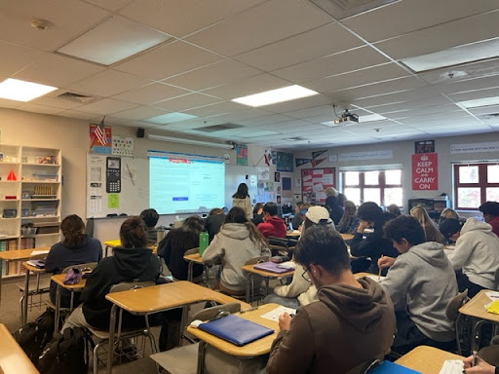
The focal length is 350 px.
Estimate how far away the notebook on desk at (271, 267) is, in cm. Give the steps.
Endpoints: (256, 264), (289, 271)
Physical span ≈ 30.6 cm
Span in the image = √((289 − 256)² + (271 − 264)²) = 34 px
Depth = focal length × physical span ÷ span in the image = 350 × 30.6 ÷ 34 = 315.0 cm
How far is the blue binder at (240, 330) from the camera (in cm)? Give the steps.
Endpoints: (197, 327), (273, 332)
Physical span ≈ 35.0 cm
Span in the image = √((273 − 197)² + (332 − 327)²) = 76 px
Depth = focal length × physical span ÷ span in the image = 350 × 35.0 ÷ 76 = 161.2 cm
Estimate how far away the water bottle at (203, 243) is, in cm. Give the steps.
Endpoints: (202, 231), (201, 255)
Physical span ≈ 25.9 cm
Span in the image = √((202 − 201)² + (255 − 231)²) = 24 px
Depth = focal length × physical span ÷ span in the image = 350 × 25.9 ÷ 24 = 377.7 cm
